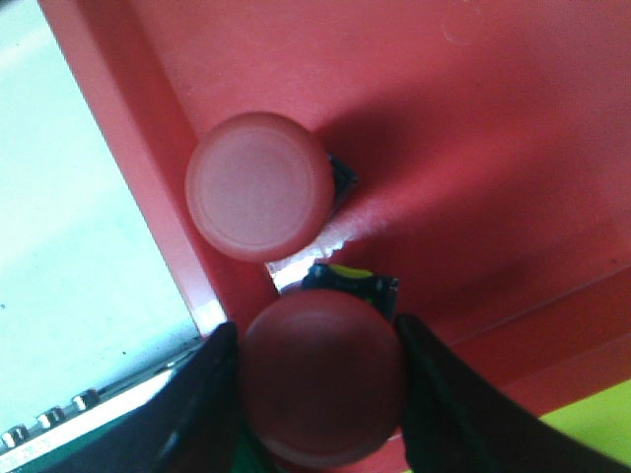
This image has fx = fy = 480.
the spot at (63,85) depth value - 0.216 m.
distance from camera to the spot at (222,152) - 0.124 m.
farthest of the spot at (266,258) and the spot at (283,438) - The spot at (266,258).
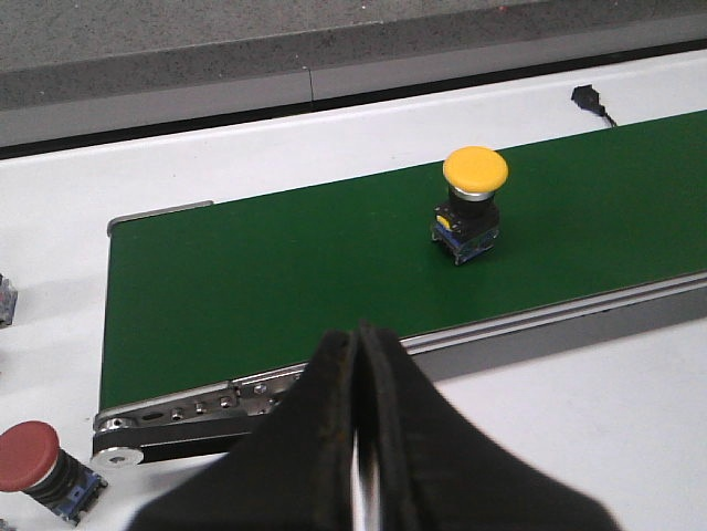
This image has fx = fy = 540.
the spot at (483,81) depth value - 0.619 m.
distance from camera to the spot at (156,227) - 0.403 m.
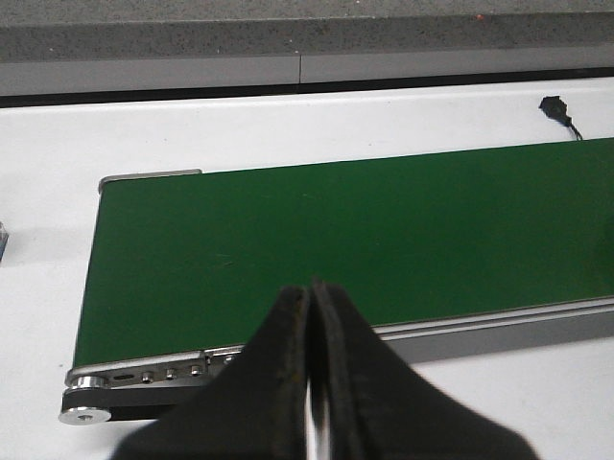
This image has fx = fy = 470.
the spot at (348,416) depth value - 0.065 m.
distance from camera to the spot at (285,298) - 0.106 m.
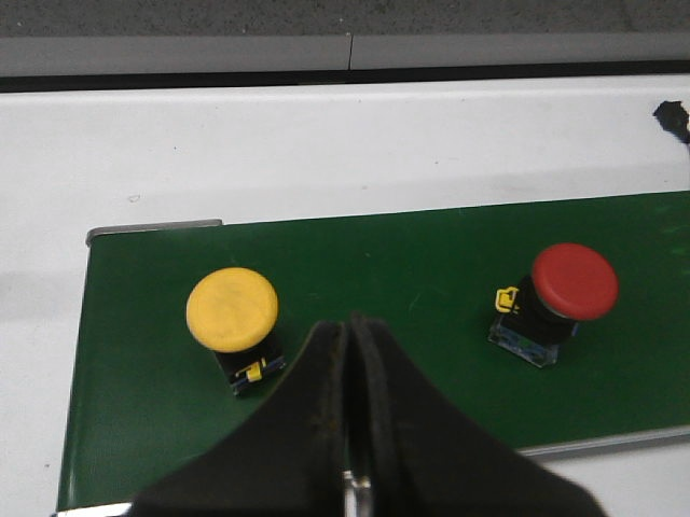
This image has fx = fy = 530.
the spot at (228,180) depth value - 0.425 m.
distance from camera to the spot at (577,390) - 0.287 m.
